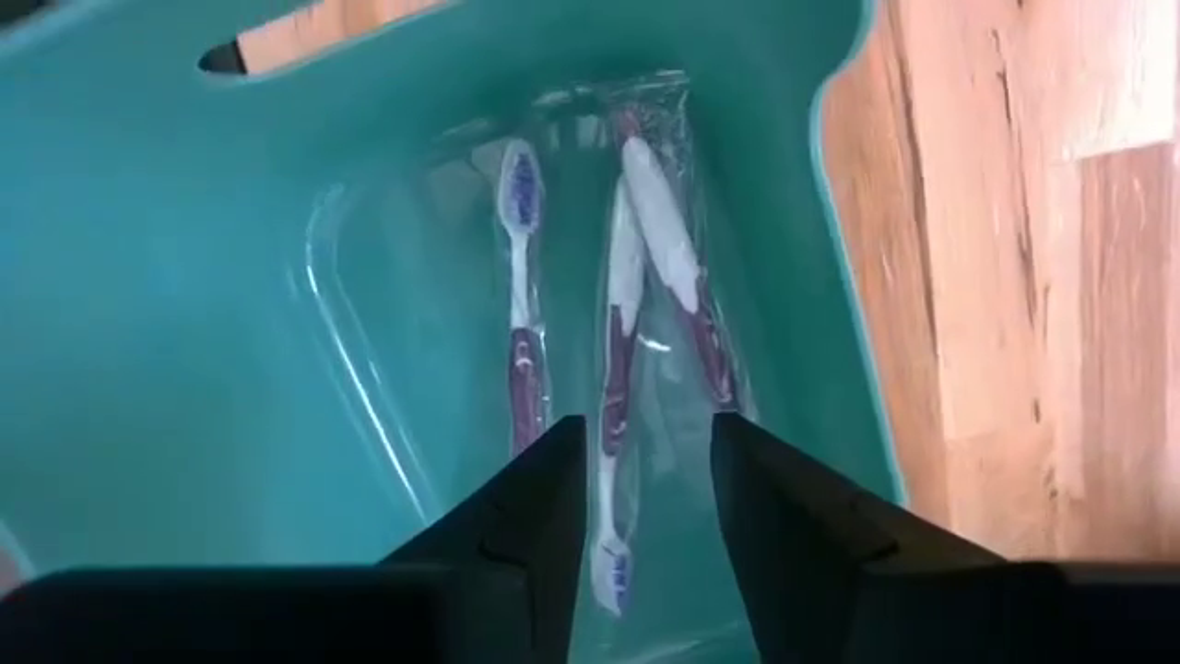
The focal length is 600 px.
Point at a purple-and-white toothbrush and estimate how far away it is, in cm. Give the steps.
Position in the image: (657, 211)
Edges: (655, 269), (696, 254)
Size in pixels = √((696 − 655)² + (269 − 254)²) = 44 px
True size ≈ 1.5 cm
Distance = focal length × true size ÷ size in pixels = 600 × 1.5 ÷ 44 = 20.5 cm
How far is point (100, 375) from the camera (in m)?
0.133
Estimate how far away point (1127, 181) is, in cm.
21.1
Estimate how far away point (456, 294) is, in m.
0.215
